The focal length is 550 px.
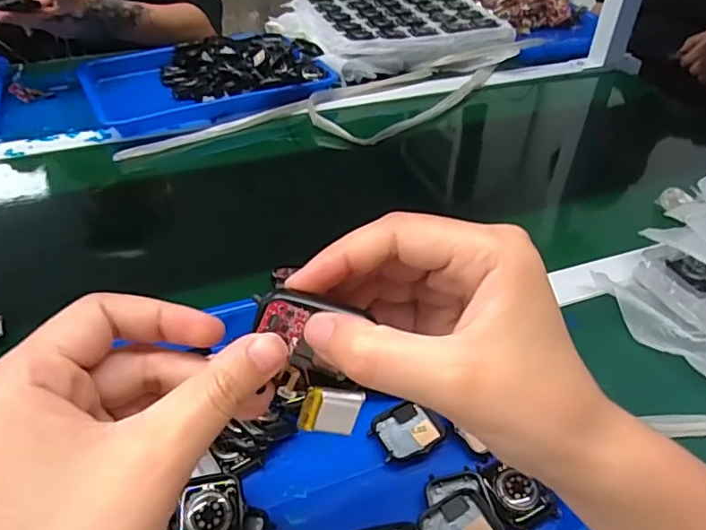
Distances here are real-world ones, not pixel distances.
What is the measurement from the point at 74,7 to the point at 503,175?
1.431 meters

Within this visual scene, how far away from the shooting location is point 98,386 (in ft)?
0.596

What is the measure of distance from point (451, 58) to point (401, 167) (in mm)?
1435

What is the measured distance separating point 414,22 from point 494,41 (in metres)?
0.129

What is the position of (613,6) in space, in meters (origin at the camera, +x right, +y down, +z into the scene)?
(0.394, -0.391, 0.823)

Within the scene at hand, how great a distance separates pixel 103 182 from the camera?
0.861 metres

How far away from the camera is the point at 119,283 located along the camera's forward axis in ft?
3.510

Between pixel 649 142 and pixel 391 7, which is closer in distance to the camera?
pixel 391 7

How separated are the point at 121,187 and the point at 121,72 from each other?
0.938 feet

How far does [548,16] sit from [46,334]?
1.026 metres

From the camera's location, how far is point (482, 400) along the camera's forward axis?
0.169m

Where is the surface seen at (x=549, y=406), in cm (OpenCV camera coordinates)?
(6.4, 4.6, 17.9)

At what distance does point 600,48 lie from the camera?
2.798ft

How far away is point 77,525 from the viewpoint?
0.139 meters

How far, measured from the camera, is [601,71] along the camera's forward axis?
0.827 meters

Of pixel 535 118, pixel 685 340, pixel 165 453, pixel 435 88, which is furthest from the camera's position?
pixel 535 118

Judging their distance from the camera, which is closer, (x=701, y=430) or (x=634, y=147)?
(x=701, y=430)

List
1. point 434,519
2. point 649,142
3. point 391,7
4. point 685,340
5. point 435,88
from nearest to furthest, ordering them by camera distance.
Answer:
1. point 434,519
2. point 685,340
3. point 435,88
4. point 391,7
5. point 649,142

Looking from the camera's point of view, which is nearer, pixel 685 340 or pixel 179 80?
pixel 685 340

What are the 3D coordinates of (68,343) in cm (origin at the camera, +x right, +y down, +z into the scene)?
(-8.6, 2.4, 16.8)

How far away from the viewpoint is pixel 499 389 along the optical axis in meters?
0.171

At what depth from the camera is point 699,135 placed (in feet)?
3.296

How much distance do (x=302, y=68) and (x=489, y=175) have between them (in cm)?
121.2
